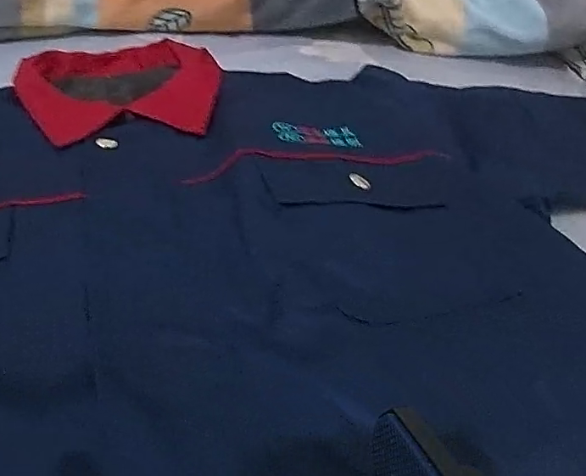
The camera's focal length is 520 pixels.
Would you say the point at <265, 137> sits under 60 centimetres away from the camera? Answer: yep
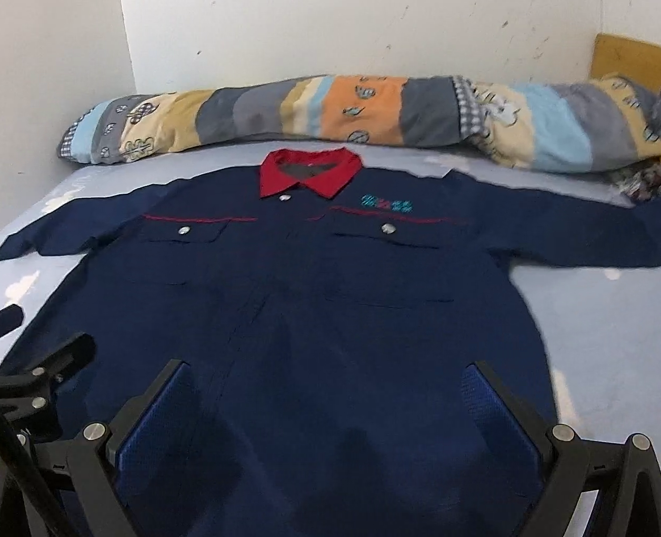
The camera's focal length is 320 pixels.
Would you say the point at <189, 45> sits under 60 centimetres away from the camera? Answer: nope
